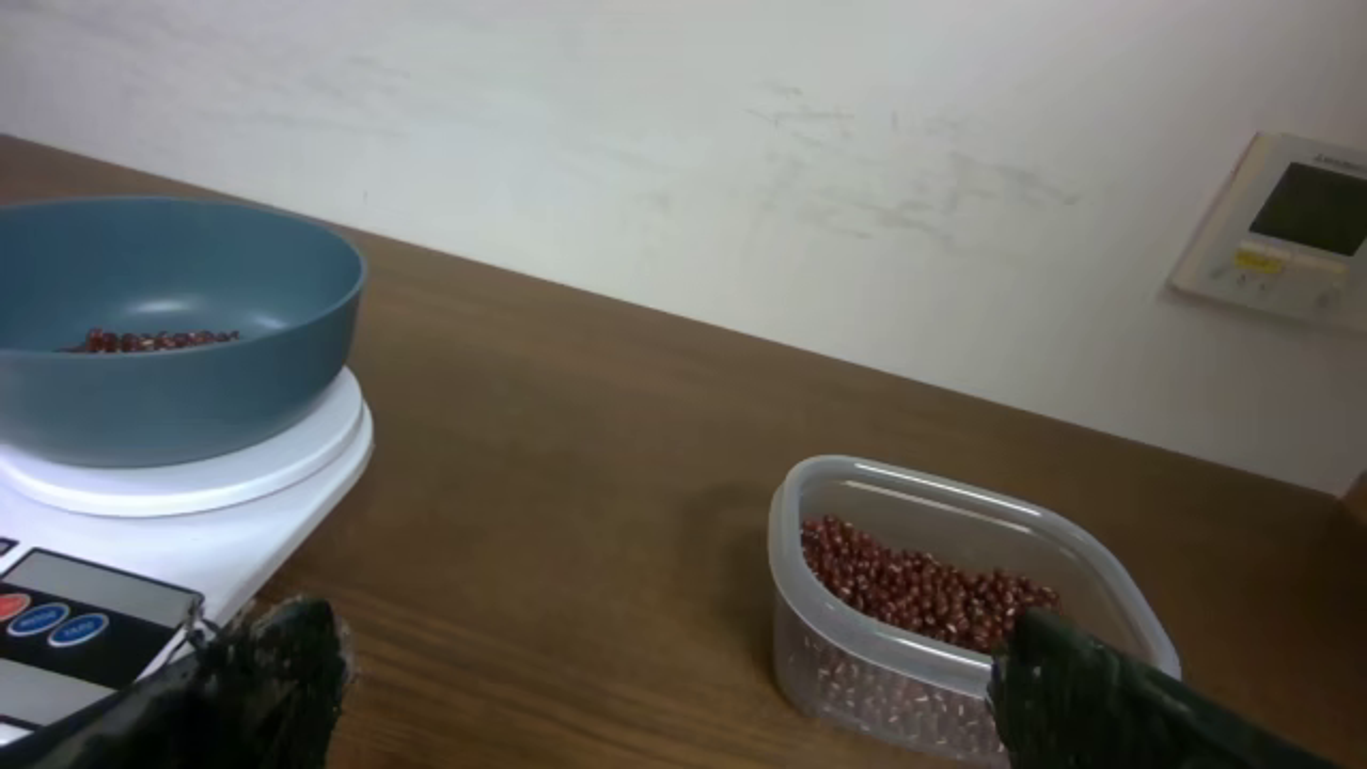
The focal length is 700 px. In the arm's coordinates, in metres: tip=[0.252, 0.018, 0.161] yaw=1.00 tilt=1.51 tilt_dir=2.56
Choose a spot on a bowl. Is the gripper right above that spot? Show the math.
Bowl: pixel (174, 351)
Where the gripper would land: below the image
Error right in the image ≈ -0.167 m
Error up in the image ≈ 0.149 m
Image right, in the arm's axes = (cos(yaw), sin(yaw)) = (cos(1.00), sin(1.00)) = (0.540, 0.841)
Image up, in the arm's axes = (-sin(yaw), cos(yaw)) = (-0.841, 0.540)
Move = error right × image right + error up × image up = -0.167 × (0.540, 0.841) + 0.149 × (-0.841, 0.540) = (-0.215, -0.060) m
Goal = tip + move = (0.252, 0.018) + (-0.215, -0.060) = (0.037, -0.042) m
Distance to move = √((-0.215)² + (-0.060)²) = 0.223 m
Lined up (within 0.02 m)? 0.223 ≥ 0.02, so no
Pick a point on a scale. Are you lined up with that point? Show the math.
Scale: pixel (193, 481)
Where the gripper would land: below the image
Error right in the image ≈ -0.175 m
Error up in the image ≈ 0.159 m
Image right, in the arm's axes = (cos(yaw), sin(yaw)) = (cos(1.00), sin(1.00)) = (0.540, 0.841)
Image up, in the arm's axes = (-sin(yaw), cos(yaw)) = (-0.841, 0.540)
Move = error right × image right + error up × image up = -0.175 × (0.540, 0.841) + 0.159 × (-0.841, 0.540) = (-0.228, -0.061) m
Goal = tip + move = (0.252, 0.018) + (-0.228, -0.061) = (0.024, -0.043) m
Distance to move = √((-0.228)² + (-0.061)²) = 0.236 m
Lined up (within 0.02 m)? 0.236 ≥ 0.02, so no
